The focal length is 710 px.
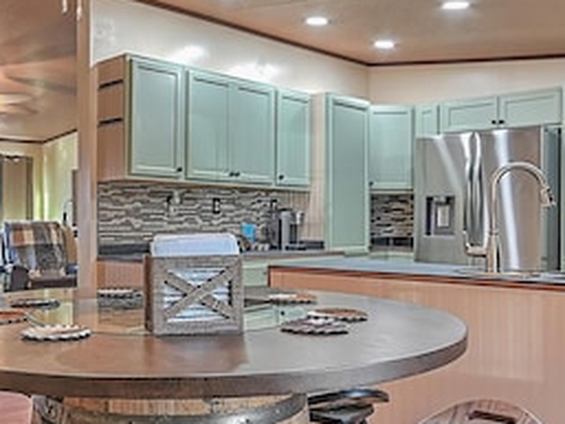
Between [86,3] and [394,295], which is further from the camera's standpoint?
[86,3]

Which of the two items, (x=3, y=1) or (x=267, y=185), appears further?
(x=267, y=185)

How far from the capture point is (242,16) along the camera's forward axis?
4.66 metres

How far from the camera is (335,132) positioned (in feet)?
18.0

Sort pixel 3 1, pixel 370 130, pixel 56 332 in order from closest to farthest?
pixel 56 332 < pixel 3 1 < pixel 370 130

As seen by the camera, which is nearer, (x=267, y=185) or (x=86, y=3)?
(x=86, y=3)

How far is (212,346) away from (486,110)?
4.64 m

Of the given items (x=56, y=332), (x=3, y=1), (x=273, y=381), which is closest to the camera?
(x=273, y=381)

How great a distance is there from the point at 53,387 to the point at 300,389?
366 mm

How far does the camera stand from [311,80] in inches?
220

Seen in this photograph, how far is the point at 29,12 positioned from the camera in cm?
427

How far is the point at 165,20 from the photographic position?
4.39m

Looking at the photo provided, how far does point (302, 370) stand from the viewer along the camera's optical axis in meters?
1.09

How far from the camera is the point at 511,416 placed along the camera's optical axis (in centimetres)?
175

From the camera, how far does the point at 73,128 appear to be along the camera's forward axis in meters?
8.36

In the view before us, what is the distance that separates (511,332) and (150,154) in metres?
2.24

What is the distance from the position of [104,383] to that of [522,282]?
1.86 meters

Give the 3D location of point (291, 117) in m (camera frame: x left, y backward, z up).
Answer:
(-0.04, -5.16, 0.67)

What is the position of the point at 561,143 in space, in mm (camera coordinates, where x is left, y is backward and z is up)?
(-1857, -5228, 458)

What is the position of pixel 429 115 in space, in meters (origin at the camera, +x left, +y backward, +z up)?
(-1.10, -5.77, 0.74)

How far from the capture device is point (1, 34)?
463cm

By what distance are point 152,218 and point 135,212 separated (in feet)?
0.51

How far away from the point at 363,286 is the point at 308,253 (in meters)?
2.21
